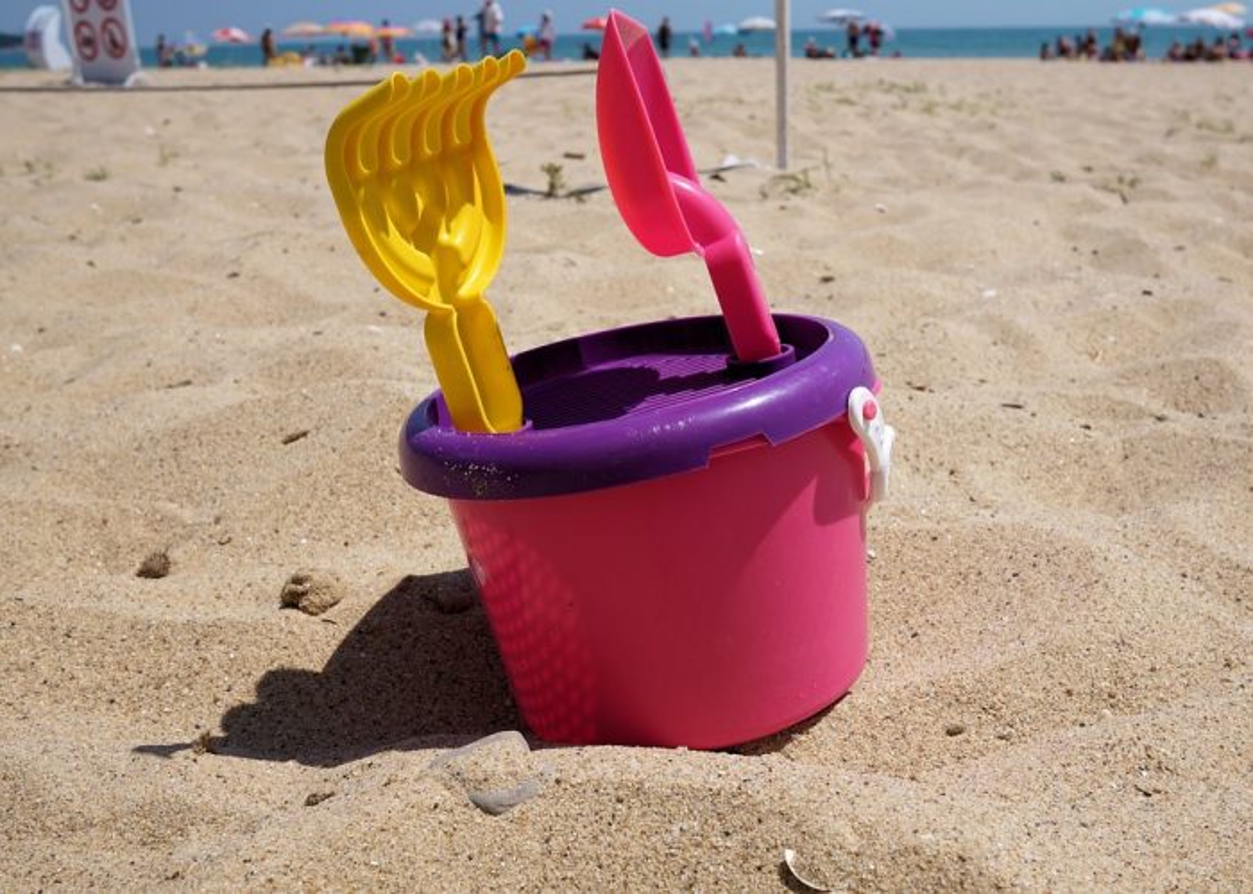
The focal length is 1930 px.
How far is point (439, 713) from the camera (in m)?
0.863
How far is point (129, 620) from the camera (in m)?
0.915
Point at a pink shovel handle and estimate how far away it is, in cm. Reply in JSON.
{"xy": [727, 269], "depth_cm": 82.9}
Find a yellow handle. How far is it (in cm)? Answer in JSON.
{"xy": [475, 369], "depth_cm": 81.8}
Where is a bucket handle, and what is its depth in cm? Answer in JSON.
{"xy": [872, 438], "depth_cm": 78.9}
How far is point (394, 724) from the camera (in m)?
0.853
